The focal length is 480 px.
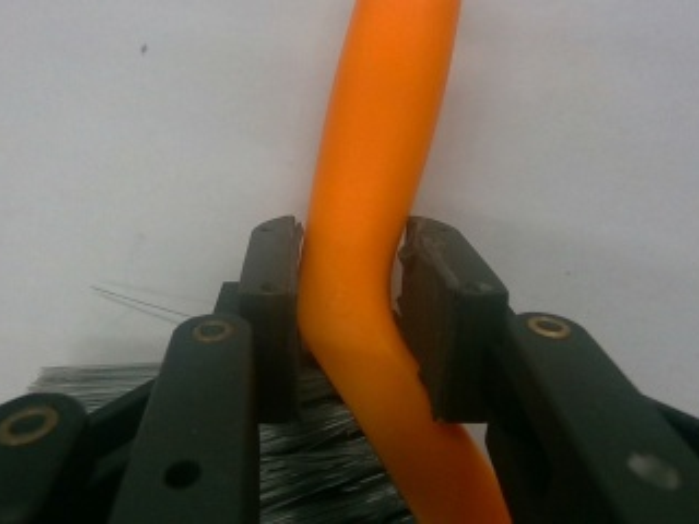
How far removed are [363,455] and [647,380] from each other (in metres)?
0.07

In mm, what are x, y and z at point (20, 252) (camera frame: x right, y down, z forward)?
(-85, -3, 116)

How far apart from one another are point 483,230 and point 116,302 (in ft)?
0.30

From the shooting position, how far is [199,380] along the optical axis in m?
0.06

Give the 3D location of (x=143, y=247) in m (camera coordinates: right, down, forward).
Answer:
(-0.052, -0.004, 0.117)

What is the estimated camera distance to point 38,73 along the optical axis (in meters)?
0.13

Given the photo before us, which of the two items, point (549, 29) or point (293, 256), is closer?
point (293, 256)

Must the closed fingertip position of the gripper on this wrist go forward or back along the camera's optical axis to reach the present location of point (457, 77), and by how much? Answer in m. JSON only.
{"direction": "forward", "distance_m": 0.019}

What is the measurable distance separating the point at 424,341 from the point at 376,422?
1.6 centimetres

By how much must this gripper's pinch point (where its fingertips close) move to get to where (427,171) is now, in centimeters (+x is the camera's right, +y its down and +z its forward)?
(1.9, -3.0, 1.1)

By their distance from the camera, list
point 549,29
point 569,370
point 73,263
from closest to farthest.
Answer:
point 569,370 < point 73,263 < point 549,29

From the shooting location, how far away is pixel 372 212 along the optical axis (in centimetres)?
9.0

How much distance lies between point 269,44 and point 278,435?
0.11 m

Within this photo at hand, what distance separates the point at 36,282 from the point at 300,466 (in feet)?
0.27

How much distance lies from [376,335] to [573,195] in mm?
70

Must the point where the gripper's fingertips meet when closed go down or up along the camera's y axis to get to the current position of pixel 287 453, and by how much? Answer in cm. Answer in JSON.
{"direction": "down", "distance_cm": 3.1}

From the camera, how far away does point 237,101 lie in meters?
0.13

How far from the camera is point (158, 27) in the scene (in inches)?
5.39

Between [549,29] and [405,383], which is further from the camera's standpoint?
[549,29]

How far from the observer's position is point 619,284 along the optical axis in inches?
4.57

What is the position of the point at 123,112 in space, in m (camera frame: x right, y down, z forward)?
(-0.063, -0.042, 0.129)

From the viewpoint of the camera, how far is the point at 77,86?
0.430ft

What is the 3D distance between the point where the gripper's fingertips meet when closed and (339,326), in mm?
29

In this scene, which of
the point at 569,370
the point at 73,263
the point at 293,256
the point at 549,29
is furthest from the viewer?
the point at 549,29

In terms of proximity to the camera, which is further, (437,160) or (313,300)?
(437,160)

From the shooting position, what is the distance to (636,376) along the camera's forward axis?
0.361ft

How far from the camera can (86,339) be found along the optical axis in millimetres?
110
